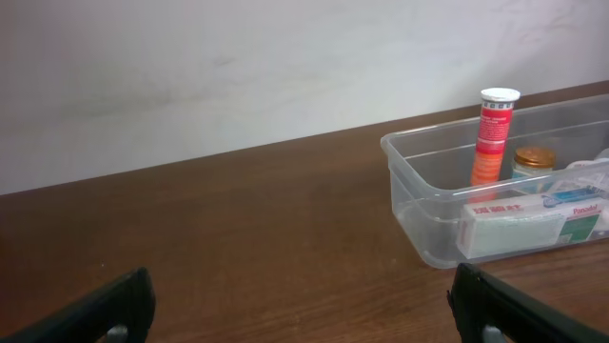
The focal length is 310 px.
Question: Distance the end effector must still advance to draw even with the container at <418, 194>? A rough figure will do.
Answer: 17 centimetres.

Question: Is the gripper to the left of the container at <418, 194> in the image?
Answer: Yes.

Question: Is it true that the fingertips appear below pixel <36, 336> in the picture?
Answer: No.

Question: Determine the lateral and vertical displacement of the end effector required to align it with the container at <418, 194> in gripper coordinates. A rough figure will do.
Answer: 10 centimetres to the right, 7 centimetres down.

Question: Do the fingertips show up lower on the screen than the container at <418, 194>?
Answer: Yes.

